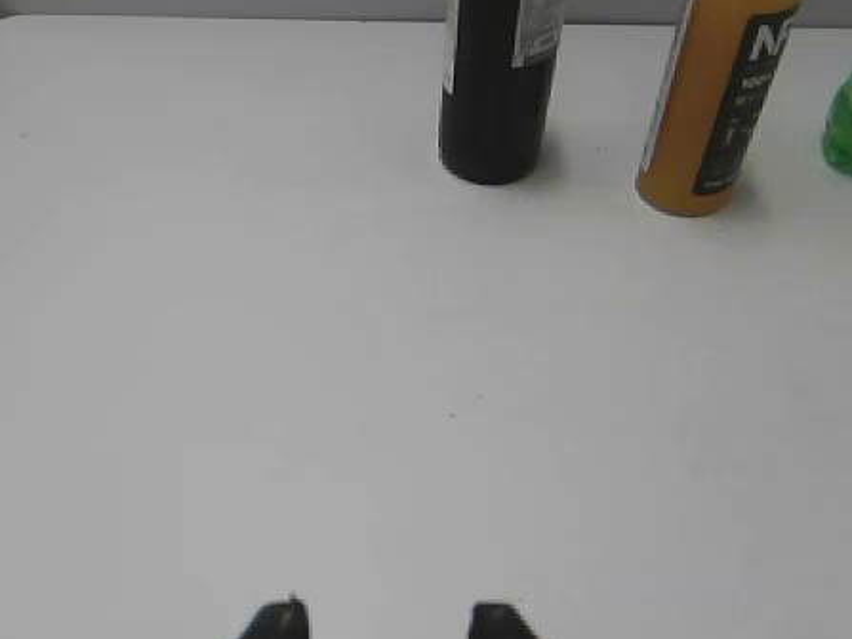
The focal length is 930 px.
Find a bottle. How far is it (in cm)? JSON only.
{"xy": [729, 50], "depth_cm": 45.6}
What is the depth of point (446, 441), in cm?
42.8
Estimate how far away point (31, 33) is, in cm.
65.3
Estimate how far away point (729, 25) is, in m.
0.448
